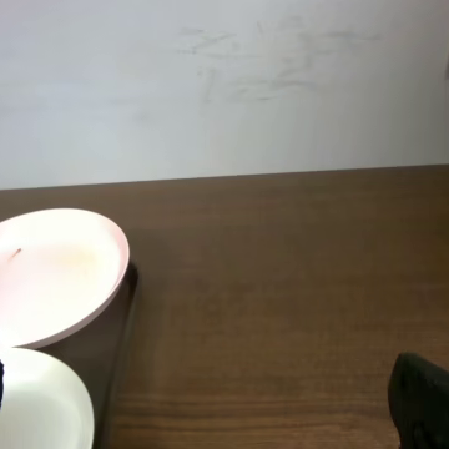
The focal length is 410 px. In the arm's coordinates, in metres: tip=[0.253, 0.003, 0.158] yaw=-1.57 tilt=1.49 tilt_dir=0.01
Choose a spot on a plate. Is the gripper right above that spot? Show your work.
Plate: at (26, 282)
Spot straight below the gripper: below the picture
Gap right in the picture ≈ -0.180 m
Gap up in the picture ≈ 0.252 m
Picture right, in the arm's axes = (cos(yaw), sin(yaw)) = (cos(-1.57), sin(-1.57)) = (0.001, -1.000)
Picture up, in the arm's axes = (-sin(yaw), cos(yaw)) = (1.000, 0.001)
Move = gap right × picture right + gap up × picture up = -0.180 × (0.001, -1.000) + 0.252 × (1.000, 0.001) = (0.252, 0.180) m
Goal = tip + move = (0.253, 0.003) + (0.252, 0.180) = (0.505, 0.183) m
Length of the move = √(0.252² + 0.180²) = 0.310 m
Lined up (within 0.02 m)? 0.310 ≥ 0.02, so no
